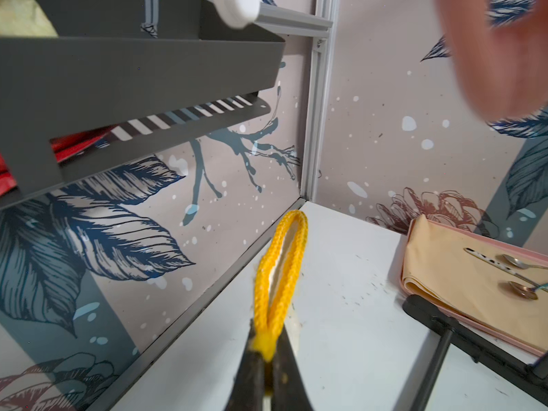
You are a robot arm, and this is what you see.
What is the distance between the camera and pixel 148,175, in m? 0.324 m.
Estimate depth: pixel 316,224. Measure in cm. 61.5 cm.
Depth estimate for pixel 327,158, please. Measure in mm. 693 mm.
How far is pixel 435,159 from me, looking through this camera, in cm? 55.3 cm.
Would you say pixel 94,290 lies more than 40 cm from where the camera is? No.
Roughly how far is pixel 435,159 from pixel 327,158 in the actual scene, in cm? 26.0 cm.
